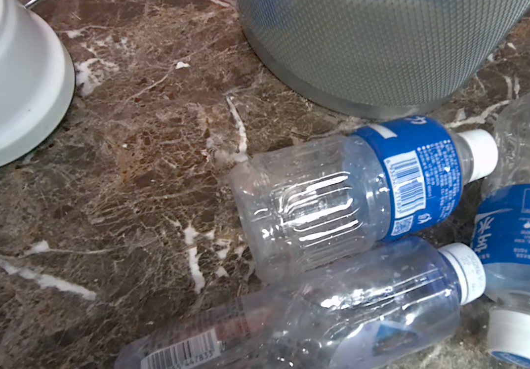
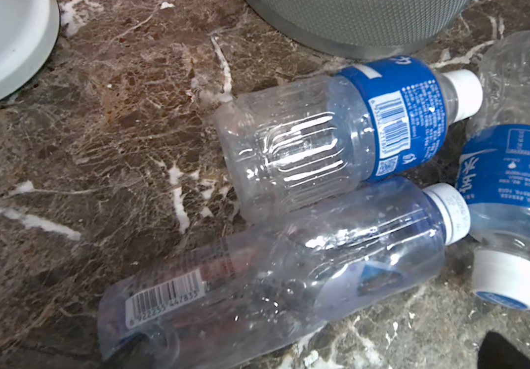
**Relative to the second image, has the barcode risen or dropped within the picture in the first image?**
dropped

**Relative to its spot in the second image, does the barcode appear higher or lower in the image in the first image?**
lower

